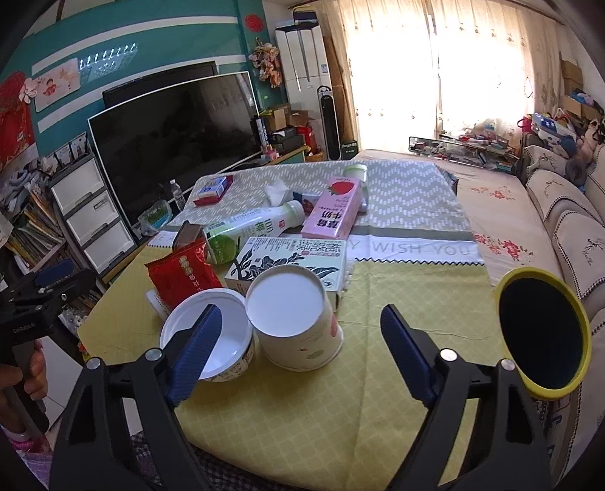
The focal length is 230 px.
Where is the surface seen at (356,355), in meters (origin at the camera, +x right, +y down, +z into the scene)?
(0.051, 0.099, 0.190)

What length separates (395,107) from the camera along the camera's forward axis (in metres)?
2.211

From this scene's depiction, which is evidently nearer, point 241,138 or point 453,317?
point 453,317

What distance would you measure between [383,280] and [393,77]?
2.817 metres

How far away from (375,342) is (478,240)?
117.0 centimetres

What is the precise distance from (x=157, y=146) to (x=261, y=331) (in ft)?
5.672

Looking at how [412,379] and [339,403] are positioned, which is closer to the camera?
[412,379]

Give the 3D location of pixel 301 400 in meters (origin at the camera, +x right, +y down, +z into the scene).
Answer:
(0.001, 0.129, 0.165)

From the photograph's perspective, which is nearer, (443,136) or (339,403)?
(339,403)

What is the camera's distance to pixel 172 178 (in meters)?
1.502

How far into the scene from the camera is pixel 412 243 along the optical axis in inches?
11.46

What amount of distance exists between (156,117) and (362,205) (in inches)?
64.88

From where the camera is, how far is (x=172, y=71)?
1.206 meters

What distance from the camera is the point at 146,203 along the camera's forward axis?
4.487 feet

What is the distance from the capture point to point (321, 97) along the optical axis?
2051mm

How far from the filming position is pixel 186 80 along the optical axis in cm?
133.7

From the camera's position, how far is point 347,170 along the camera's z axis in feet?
1.366

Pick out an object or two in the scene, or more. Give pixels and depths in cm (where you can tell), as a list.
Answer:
- white bowl (219,340)
- paper cup (295,321): 13.9 cm
- yellow-rimmed bin (541,336)
